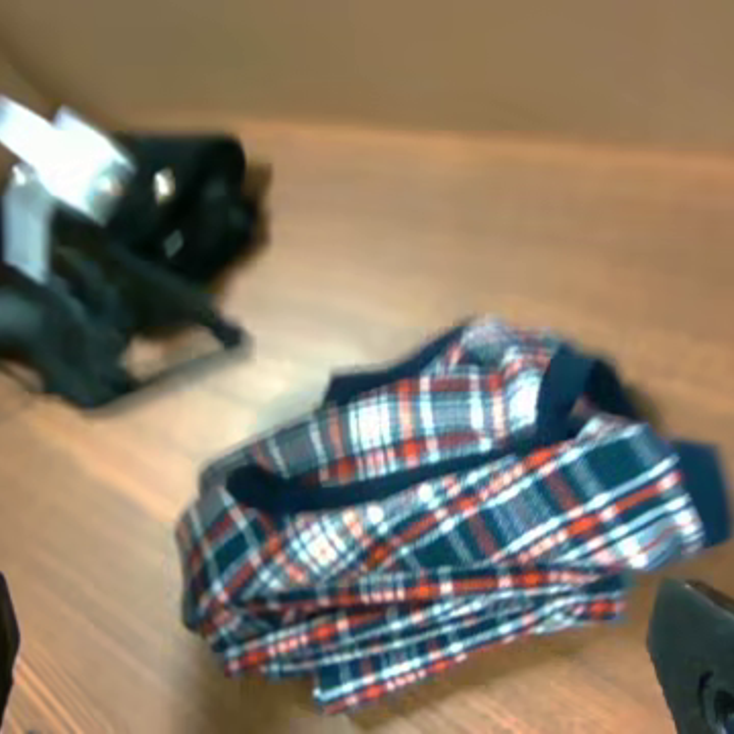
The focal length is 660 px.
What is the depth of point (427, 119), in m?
0.55
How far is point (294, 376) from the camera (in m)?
0.50
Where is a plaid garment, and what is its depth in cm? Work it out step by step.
Position in the image: (433, 522)
Edges: (184, 592), (653, 432)
Apparent size = √((653 − 184)² + (592 − 432)²) = 496 px
True size ≈ 24.4 cm
Distance = focal length × true size / apparent size = 660 × 24.4 / 496 = 32.5 cm
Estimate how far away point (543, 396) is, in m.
0.32
